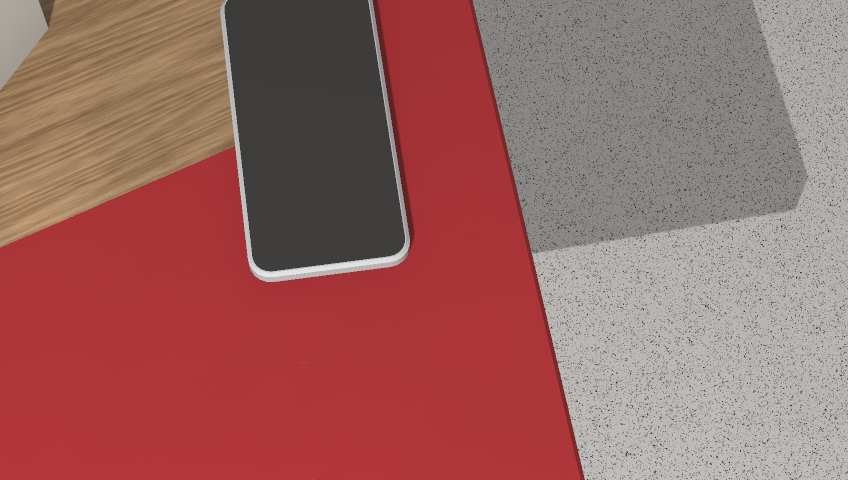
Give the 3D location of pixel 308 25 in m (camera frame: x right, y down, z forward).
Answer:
(-0.051, -0.096, 0.769)

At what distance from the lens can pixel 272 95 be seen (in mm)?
754

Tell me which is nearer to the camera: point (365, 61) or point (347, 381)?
point (347, 381)

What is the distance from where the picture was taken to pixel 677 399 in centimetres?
160.4

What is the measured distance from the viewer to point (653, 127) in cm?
172.5

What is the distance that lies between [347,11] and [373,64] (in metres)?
0.030

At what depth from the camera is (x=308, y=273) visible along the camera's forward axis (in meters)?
0.721

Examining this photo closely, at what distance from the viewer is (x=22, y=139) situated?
75.3 centimetres

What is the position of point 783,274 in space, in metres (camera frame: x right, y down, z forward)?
(0.345, 0.033, 1.658)

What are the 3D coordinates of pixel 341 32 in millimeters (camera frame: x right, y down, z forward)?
(-37, -92, 768)

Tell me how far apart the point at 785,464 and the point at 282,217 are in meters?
0.959

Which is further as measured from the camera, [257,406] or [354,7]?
[354,7]

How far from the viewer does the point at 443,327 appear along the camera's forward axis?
0.718m

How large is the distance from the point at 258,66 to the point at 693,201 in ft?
3.248

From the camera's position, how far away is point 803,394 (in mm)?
1607

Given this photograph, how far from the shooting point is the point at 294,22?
2.526 feet

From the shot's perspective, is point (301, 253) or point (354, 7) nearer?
point (301, 253)

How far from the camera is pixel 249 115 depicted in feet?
2.460

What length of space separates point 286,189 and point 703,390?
0.943m

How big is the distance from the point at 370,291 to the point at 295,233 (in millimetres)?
40

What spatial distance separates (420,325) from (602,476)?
34.93 inches
